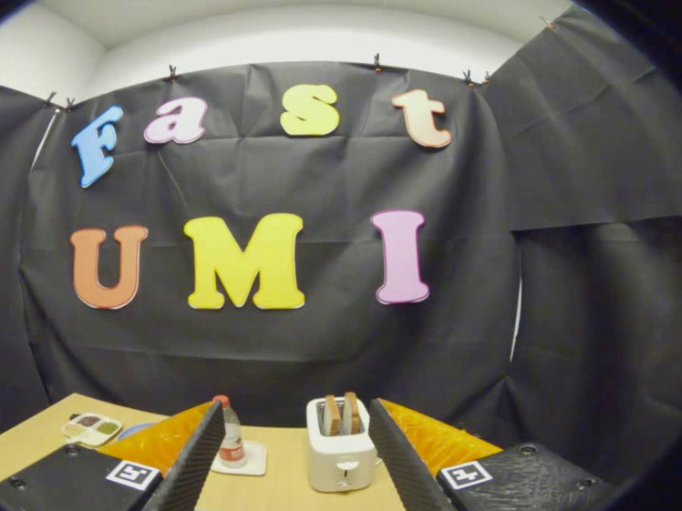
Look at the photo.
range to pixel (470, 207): 0.901 m
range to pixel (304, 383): 0.784 m
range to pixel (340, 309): 0.826 m
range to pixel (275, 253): 0.833 m
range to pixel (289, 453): 0.535 m
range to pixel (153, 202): 0.800 m
